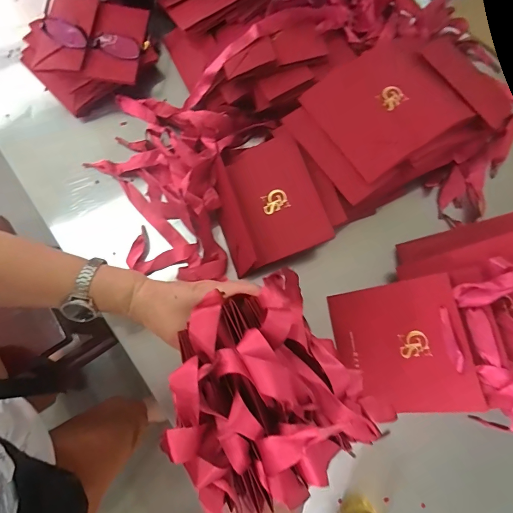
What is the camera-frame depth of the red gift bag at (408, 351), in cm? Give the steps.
Edge pixels: (399, 281), (427, 413)
Real size across the view ≈ 15.2 cm
Size in the image = √((427 − 399)² + (413 − 281)²) = 135 px
Focal length ≈ 330 px
Depth = focal length × real size / size in the image = 330 × 15.2 / 135 = 37.2 cm
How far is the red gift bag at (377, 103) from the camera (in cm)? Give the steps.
Edge pixels: (332, 141), (436, 72)
Real size across the view ≈ 15.3 cm
Size in the image = √((436 − 332)² + (141 − 72)²) = 125 px
Depth = focal length × real size / size in the image = 330 × 15.3 / 125 = 40.4 cm
